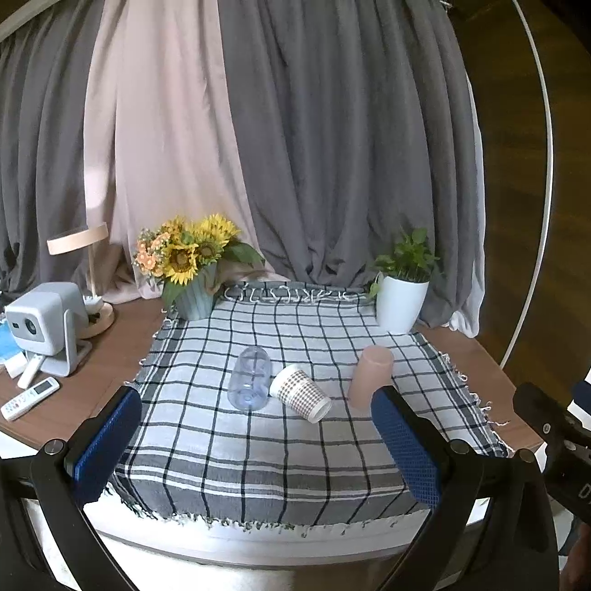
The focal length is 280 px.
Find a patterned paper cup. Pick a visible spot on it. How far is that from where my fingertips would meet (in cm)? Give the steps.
Where the fingertips would meet: pixel (255, 382), depth ≈ 13.1 cm
Patterned paper cup: pixel (301, 393), depth ≈ 43.9 cm
Ahead = object depth - fingertip depth = 43.9 - 13.1 = 30.8 cm
Right of the fingertips ≈ 7.4 cm
Down from the fingertips ≈ 10.4 cm
Total distance = sqrt(ahead^2 + right^2 + down^2) = sqrt(30.8^2 + 7.4^2 + 10.4^2) = 33.3 cm
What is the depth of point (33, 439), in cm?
36.1
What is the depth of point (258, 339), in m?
0.676
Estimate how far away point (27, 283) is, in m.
0.855
